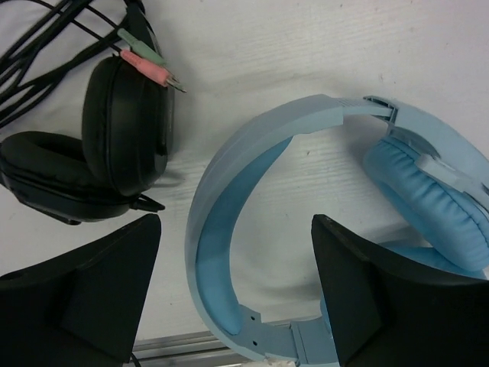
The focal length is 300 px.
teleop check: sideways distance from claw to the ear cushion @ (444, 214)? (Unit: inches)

4.5 right

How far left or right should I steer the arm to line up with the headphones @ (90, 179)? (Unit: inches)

3.6 left

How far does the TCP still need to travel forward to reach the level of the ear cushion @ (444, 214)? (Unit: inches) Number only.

0.3

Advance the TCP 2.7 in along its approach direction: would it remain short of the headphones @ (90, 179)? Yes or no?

No.

